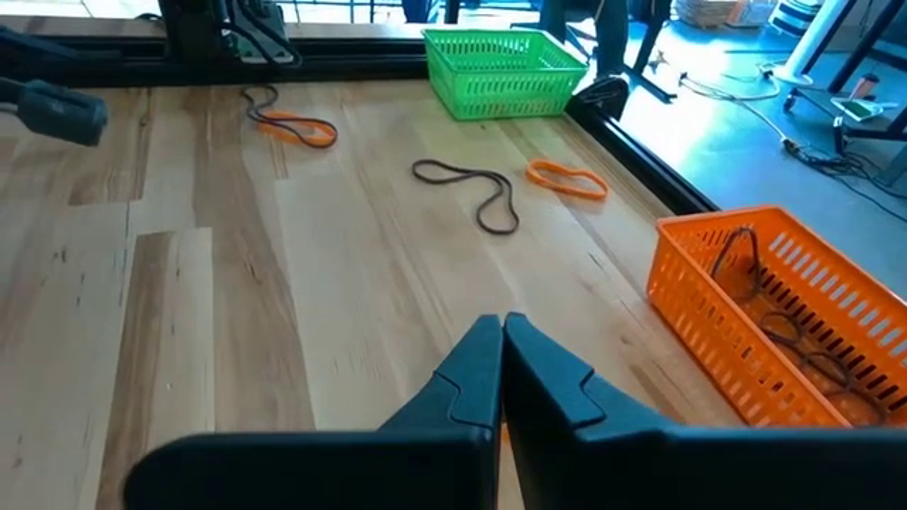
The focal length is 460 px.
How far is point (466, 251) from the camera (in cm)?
32.8
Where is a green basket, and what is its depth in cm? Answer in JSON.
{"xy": [505, 72], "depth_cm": 43.7}
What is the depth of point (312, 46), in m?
0.509
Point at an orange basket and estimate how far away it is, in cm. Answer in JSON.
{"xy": [817, 289], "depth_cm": 29.8}
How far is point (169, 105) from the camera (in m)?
0.415
